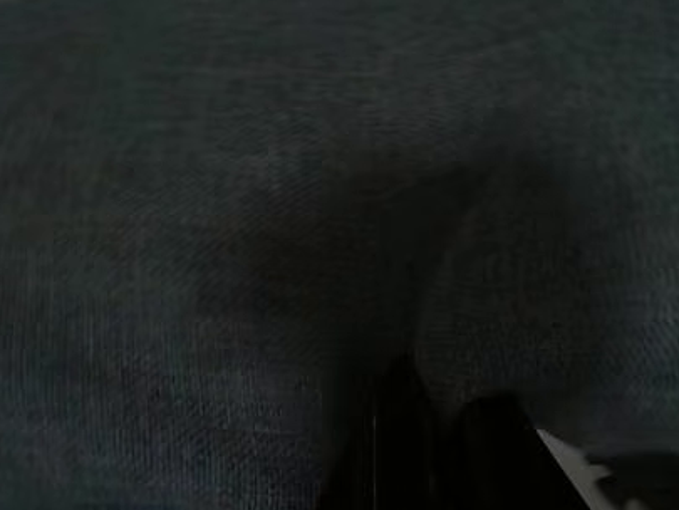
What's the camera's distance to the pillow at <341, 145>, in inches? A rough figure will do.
4
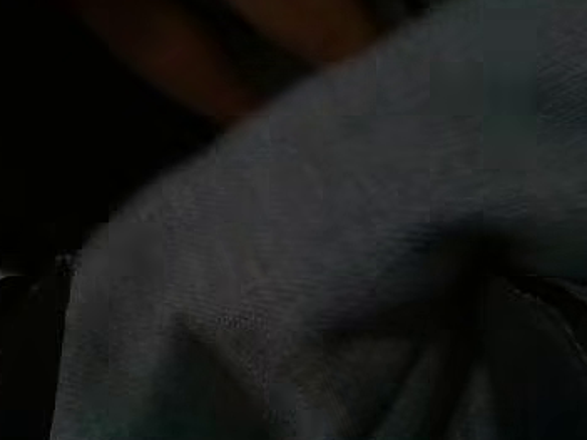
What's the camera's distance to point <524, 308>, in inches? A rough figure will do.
4
